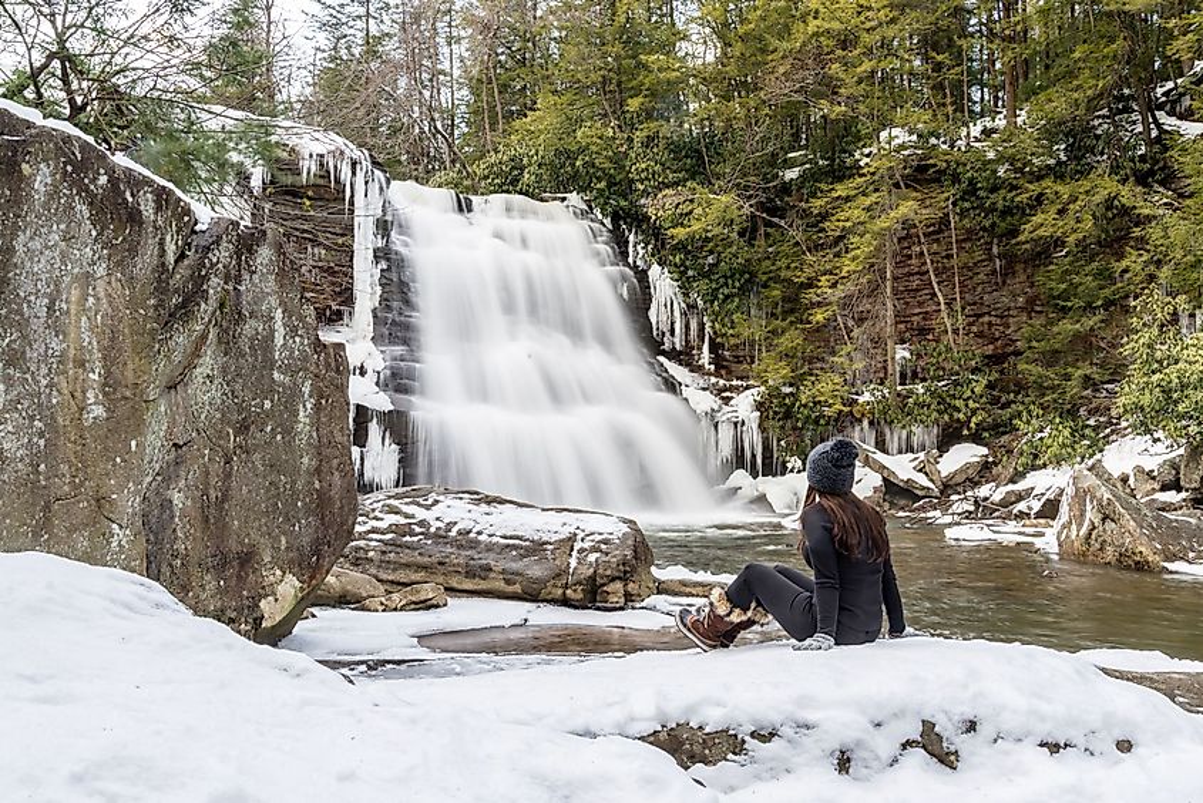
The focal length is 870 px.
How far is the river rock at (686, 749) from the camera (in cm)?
269.3
